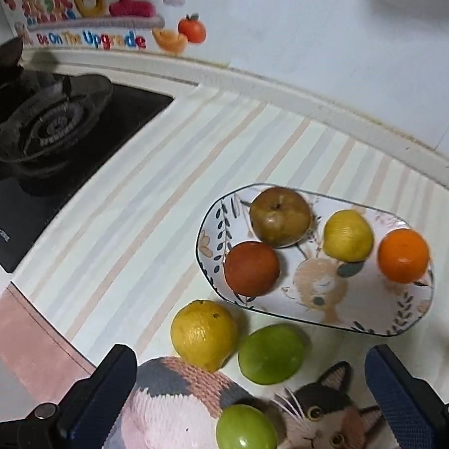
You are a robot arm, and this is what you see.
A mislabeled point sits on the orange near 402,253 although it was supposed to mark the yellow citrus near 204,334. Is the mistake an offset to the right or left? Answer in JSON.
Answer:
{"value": "right"}
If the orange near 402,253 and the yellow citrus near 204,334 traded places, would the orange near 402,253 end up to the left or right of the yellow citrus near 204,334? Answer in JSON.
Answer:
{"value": "left"}
